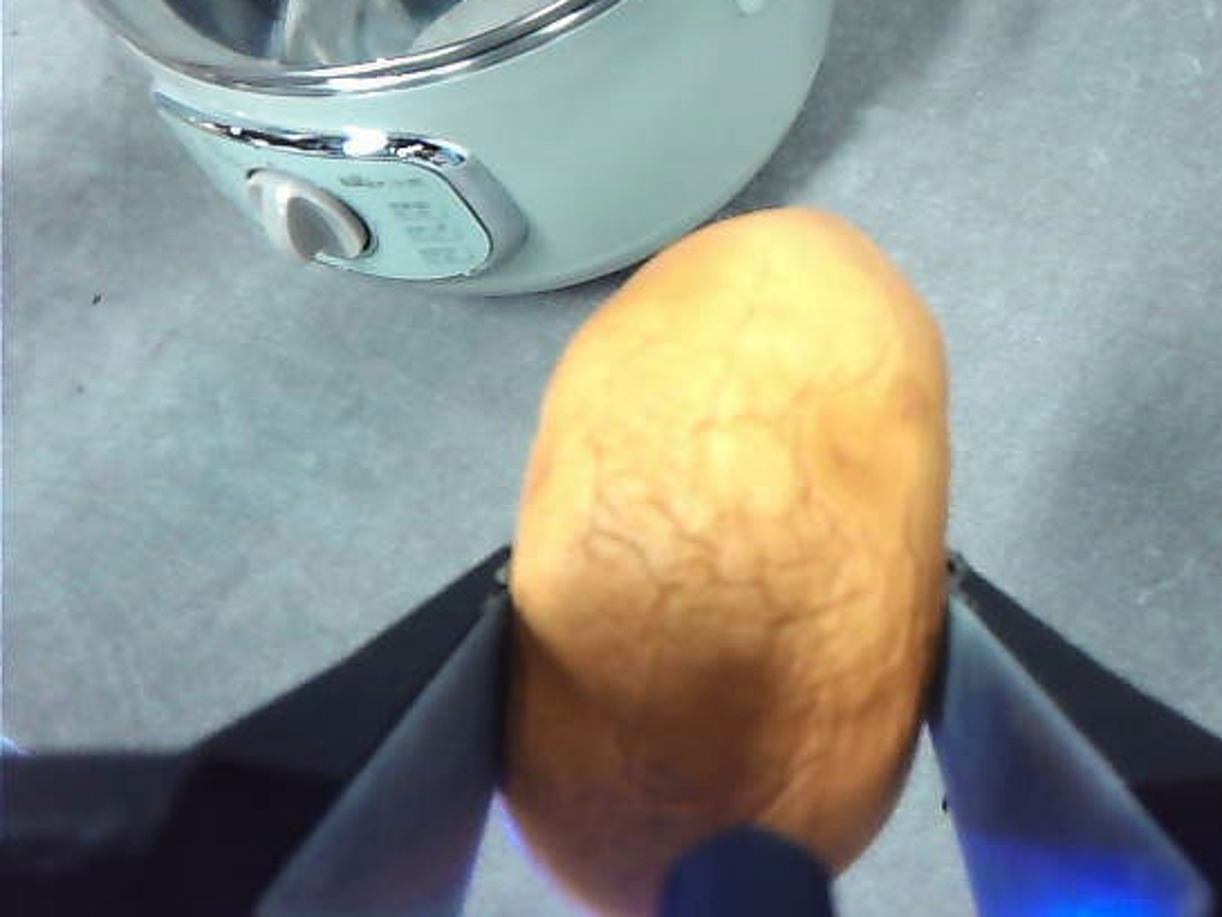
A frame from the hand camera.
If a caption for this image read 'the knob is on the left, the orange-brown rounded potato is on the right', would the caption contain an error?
no
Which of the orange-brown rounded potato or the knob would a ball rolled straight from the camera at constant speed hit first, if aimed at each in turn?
the orange-brown rounded potato
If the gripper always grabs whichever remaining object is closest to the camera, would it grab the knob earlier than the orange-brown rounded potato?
no
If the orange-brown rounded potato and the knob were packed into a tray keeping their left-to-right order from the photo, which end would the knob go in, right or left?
left
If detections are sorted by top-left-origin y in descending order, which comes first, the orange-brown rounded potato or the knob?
the orange-brown rounded potato
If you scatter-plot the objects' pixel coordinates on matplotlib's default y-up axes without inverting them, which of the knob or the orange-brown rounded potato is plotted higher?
the orange-brown rounded potato
